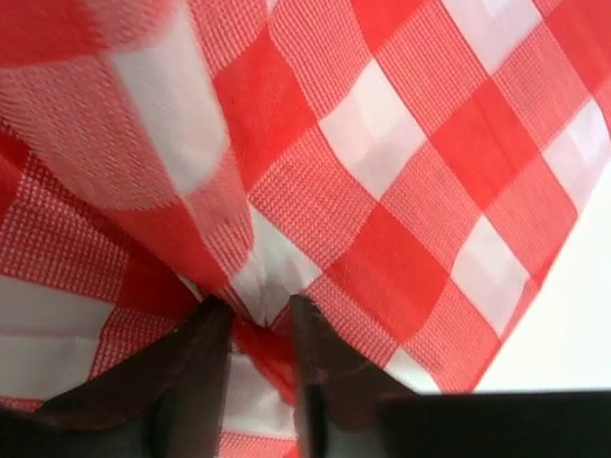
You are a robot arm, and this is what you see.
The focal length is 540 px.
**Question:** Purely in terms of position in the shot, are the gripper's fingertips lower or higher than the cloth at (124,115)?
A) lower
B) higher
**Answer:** A)

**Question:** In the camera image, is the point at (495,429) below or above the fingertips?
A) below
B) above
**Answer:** A)

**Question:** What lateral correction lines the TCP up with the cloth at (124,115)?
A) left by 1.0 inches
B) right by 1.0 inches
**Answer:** A)

